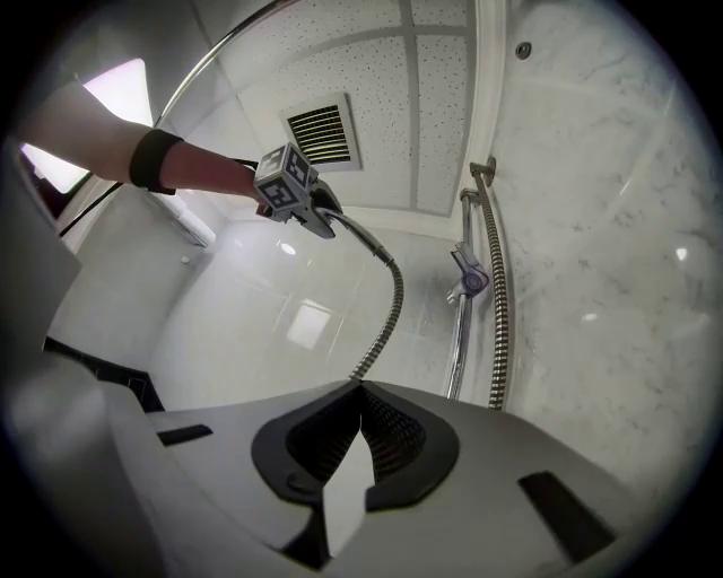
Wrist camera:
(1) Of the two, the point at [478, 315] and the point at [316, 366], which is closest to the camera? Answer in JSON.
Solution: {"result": "point at [478, 315]"}
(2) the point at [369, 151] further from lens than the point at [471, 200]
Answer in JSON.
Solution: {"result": true}
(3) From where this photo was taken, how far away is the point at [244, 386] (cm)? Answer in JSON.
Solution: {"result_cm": 48.0}
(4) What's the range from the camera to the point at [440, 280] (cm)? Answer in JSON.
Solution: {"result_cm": 54.0}
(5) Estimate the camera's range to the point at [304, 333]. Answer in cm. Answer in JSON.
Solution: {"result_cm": 53.5}
